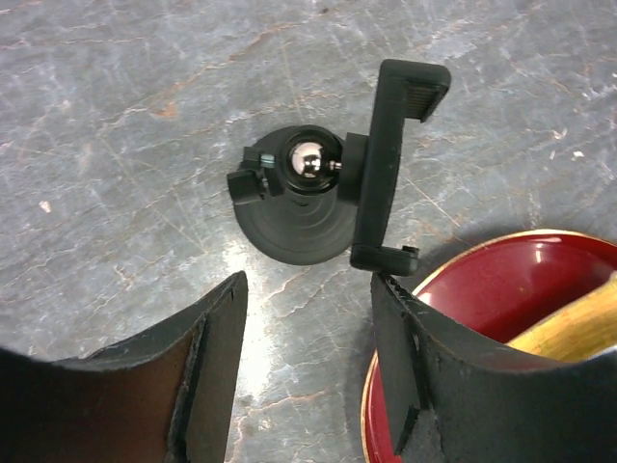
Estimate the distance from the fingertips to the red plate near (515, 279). The gap is 24.6 centimeters.
